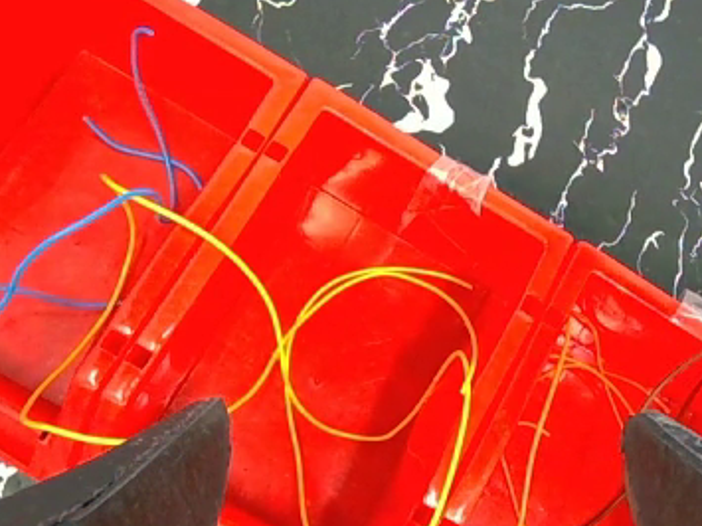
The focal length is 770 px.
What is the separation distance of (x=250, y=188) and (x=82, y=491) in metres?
0.198

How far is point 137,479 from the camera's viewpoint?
0.334ft

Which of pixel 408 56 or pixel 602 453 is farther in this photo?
pixel 408 56

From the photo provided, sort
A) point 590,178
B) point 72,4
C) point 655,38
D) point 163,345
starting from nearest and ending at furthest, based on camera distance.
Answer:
point 163,345, point 72,4, point 590,178, point 655,38

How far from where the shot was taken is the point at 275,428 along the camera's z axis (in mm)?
341

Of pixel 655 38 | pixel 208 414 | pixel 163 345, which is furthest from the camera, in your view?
pixel 655 38

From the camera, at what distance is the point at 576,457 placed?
0.351 m

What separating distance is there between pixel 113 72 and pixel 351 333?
0.161 metres

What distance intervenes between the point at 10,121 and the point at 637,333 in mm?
284

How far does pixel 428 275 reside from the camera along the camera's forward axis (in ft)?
1.189

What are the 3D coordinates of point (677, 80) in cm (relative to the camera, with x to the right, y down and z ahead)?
(18.1, -10.2, 41.7)

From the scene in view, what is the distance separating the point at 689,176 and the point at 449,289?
0.153 metres

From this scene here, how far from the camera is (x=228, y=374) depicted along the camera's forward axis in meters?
0.344

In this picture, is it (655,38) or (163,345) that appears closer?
(163,345)

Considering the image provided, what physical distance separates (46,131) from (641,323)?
273 mm

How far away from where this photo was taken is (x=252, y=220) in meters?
0.289

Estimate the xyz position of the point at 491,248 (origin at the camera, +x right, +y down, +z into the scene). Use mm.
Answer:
(59, -6, 321)

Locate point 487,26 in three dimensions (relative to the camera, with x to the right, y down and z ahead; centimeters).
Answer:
(7.3, -12.4, 41.1)

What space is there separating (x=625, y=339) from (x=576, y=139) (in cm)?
12.4

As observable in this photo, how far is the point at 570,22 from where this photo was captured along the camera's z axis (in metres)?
0.418

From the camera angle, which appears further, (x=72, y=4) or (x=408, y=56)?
(x=408, y=56)

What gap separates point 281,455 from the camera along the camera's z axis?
1.109 ft

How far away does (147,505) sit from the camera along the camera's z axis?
0.340ft
